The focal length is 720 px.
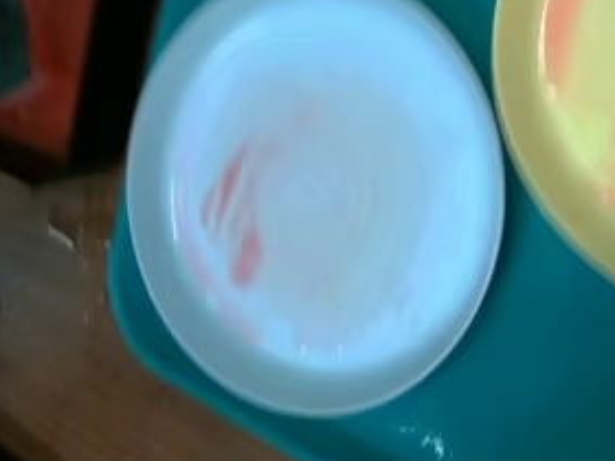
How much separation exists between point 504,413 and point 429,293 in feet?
0.174

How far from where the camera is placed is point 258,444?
346mm

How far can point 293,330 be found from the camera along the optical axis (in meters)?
0.324

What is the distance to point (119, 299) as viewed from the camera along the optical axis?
0.367 m

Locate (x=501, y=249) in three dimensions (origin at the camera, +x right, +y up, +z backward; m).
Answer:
(0.075, -0.007, -0.276)

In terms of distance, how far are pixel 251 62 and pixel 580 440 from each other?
20.7cm

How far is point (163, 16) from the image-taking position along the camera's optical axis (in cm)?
34.1

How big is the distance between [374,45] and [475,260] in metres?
0.097

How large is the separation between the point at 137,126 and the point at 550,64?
193 mm

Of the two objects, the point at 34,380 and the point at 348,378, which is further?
the point at 34,380

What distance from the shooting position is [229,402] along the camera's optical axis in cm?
34.3

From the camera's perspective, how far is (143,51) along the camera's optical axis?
35.2 cm

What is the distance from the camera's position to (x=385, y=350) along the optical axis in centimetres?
29.8

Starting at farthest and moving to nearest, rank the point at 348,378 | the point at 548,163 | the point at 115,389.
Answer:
the point at 115,389
the point at 348,378
the point at 548,163

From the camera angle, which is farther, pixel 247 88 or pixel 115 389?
pixel 115 389

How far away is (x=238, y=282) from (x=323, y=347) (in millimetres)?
54

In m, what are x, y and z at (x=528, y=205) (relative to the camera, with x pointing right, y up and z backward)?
(0.083, 0.010, -0.268)

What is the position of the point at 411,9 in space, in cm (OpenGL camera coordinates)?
(4.1, 8.7, -27.5)

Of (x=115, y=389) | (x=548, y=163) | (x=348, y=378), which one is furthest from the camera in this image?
(x=115, y=389)

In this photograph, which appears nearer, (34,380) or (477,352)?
(477,352)

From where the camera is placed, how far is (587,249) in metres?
0.244

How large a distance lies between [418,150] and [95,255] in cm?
20.8

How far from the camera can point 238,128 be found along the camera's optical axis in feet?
1.096
